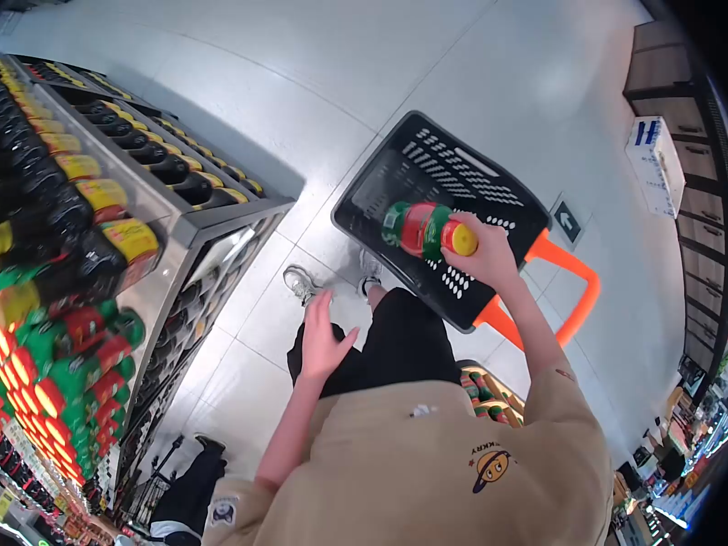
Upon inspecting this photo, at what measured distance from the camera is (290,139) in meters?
1.10

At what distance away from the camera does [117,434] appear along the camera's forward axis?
0.43 metres

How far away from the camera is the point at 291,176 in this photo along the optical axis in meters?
1.14

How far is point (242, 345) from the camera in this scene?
138.6 centimetres

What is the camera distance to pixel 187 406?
1.55 meters

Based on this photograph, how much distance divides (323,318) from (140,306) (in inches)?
12.59

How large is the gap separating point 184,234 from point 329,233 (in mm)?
928

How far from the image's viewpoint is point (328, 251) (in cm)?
126.3

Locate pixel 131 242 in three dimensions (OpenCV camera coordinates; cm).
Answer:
(-28.4, -4.2, 25.5)

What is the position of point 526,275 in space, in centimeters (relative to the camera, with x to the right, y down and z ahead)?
(91.3, 0.3, 137.3)

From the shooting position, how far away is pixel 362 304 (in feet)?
4.09

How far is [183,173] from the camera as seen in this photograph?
0.51m

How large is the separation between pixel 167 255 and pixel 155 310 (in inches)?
4.13

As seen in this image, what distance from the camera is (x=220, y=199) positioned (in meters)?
0.55

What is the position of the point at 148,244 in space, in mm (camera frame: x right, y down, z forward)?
(-280, -42, 285)
